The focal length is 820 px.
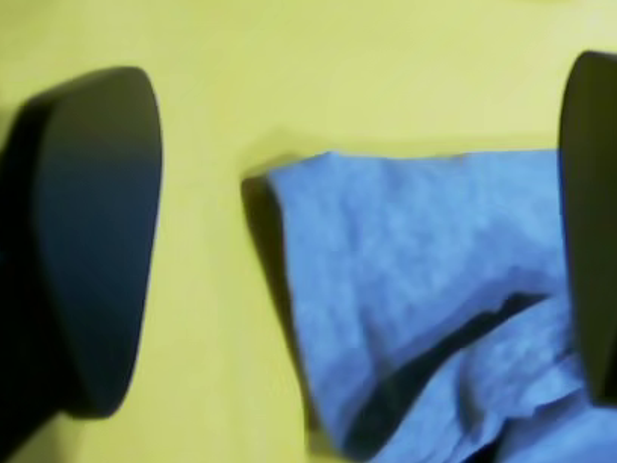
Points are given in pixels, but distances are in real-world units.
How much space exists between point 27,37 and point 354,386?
12.4 centimetres

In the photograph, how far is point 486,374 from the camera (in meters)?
0.224

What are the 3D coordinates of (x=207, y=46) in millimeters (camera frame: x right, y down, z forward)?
(-28, -53, 236)

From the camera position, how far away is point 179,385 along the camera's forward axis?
20.9 cm

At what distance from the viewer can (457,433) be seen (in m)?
0.220

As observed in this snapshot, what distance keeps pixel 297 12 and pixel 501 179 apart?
87mm

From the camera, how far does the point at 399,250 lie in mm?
244

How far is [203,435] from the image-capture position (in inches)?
8.24

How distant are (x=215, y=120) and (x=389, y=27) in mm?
84

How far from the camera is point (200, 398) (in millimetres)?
211

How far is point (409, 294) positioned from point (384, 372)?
0.025m

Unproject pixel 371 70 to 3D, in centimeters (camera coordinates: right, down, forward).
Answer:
(2.1, -5.4, 27.1)

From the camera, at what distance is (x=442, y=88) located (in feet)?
0.950

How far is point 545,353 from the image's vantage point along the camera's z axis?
240 millimetres

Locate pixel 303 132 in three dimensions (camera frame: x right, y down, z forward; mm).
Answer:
(-1, -30, 249)

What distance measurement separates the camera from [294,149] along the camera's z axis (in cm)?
24.5

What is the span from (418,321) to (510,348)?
0.093ft
